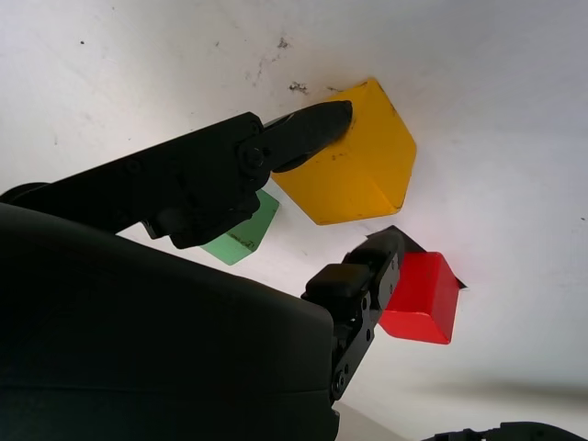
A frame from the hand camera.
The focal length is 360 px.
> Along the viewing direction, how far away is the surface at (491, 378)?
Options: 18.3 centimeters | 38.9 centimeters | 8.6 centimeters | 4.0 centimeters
38.9 centimeters
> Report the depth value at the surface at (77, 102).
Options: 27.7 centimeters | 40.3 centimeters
27.7 centimeters
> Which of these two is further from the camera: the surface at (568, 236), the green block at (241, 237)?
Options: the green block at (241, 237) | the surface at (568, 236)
the green block at (241, 237)
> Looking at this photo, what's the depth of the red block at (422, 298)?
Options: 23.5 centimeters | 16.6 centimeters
23.5 centimeters
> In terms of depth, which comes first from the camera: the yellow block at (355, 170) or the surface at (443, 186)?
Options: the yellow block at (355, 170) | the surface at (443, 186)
the yellow block at (355, 170)
